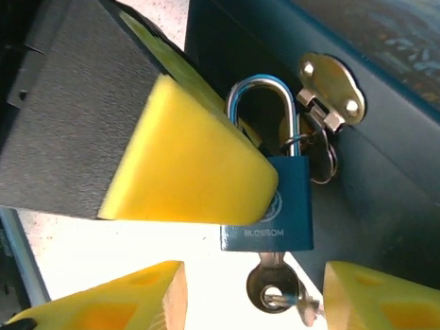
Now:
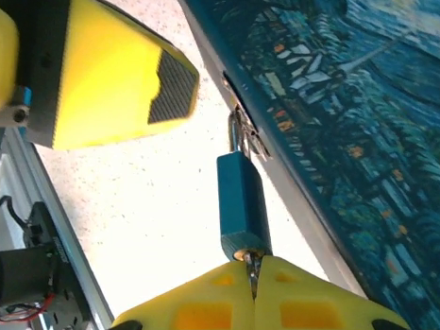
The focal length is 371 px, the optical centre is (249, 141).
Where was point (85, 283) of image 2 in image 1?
[28, 278]
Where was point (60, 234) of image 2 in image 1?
[6, 228]
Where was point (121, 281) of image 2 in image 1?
[68, 277]
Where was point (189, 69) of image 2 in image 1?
moved
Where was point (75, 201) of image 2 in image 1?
hidden
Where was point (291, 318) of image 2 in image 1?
on the gripper
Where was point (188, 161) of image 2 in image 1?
hidden
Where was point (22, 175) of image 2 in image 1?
out of view
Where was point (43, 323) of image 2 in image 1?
out of view
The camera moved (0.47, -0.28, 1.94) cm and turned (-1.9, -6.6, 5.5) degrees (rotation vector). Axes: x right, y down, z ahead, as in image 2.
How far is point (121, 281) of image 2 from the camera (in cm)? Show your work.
Match in image 1: (68, 277)
Lens distortion: small
With the camera's turn undone = (68, 277) rotated by (1.9, 6.6, -5.5) degrees = (132, 271)
Shift in x = 132 − 121 = 11 px
Pixels from centre = 132 − 249 = -117 px
Depth = (focal length × move right − pixels from centre × move ahead) ÷ shift = (371 × 0.47 − (-117) × 1.94) ÷ 11 = (174.37 − (-226.98)) ÷ 11 = 401.35 ÷ 11 = 36.5 cm
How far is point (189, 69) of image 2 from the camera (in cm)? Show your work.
Match in image 1: it moved, so can't triangulate
Estimated depth ≈ 11.3 cm
